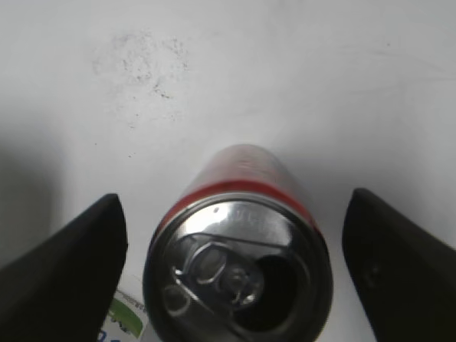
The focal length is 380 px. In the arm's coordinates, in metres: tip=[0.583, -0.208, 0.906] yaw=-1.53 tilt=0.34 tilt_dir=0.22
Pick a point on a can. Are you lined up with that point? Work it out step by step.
Can: at (237, 267)
Where the gripper would land: (236, 223)
Error right in the picture ≈ 0.001 m
Error up in the picture ≈ -0.008 m
Picture right, in the arm's axes = (cos(yaw), sin(yaw)) = (cos(-1.53), sin(-1.53)) = (0.041, -0.999)
Picture up, in the arm's axes = (-sin(yaw), cos(yaw)) = (0.999, 0.041)
Move = error right · picture right + error up · picture up = 0.001 · (0.041, -0.999) + (-0.008) · (0.999, 0.041) = (-0.008, -0.001) m
New position = tip + move = (0.583, -0.208) + (-0.008, -0.001) = (0.575, -0.209) m
Length of the move = √((-0.008)² + (-0.001)²) = 0.008 m
Lined up (within 0.02 m)? 0.008 < 0.02, so yes
